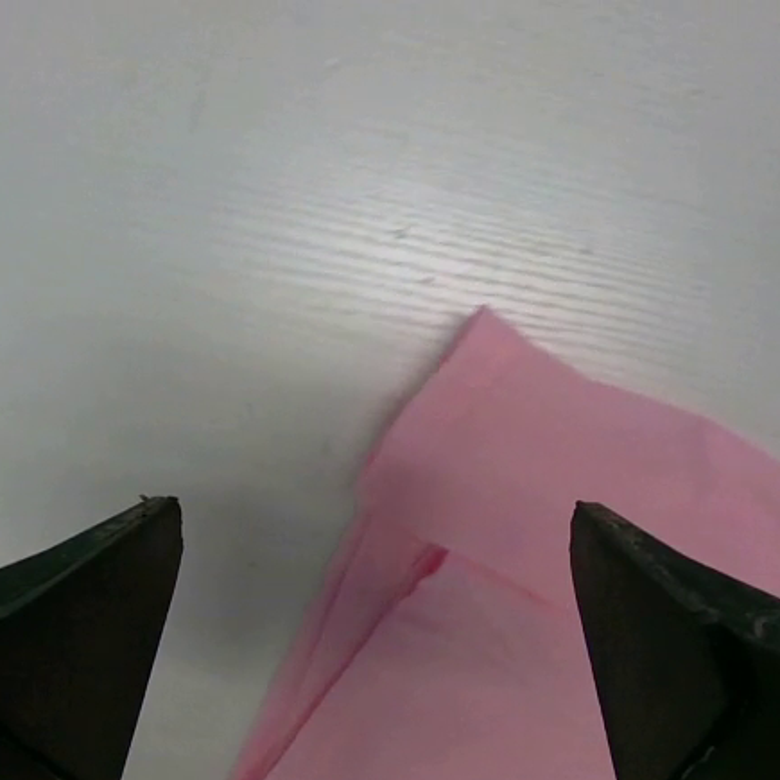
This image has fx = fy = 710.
Compute the depth of the pink cloth at pixel (x=429, y=730) in camera coordinates. [cm] -> about 27.7 cm
For the pink cloth at pixel (x=429, y=730), what's the left/right correction for the gripper (cm)? -> right by 1.8 cm
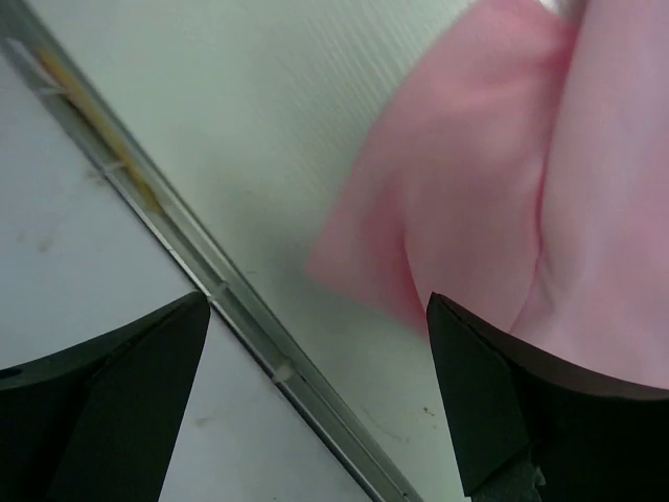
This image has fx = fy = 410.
Compute the depth of the pink cloth at pixel (x=505, y=190) in camera coordinates. [cm] -> about 17.6 cm
For the pink cloth at pixel (x=505, y=190), what's the left/right correction for the gripper (cm)? -> right by 8.0 cm
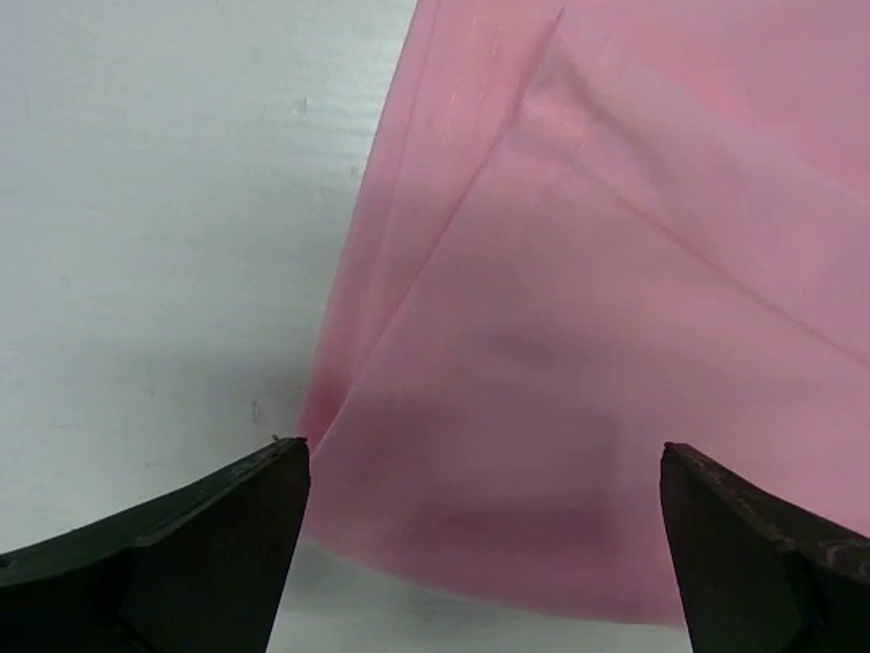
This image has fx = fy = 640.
Compute the depth of the pink cloth at pixel (x=725, y=224) in camera coordinates. [cm] -> about 16.9 cm
For the pink cloth at pixel (x=725, y=224), what's the left/right correction for the gripper (cm)? -> right by 6.4 cm
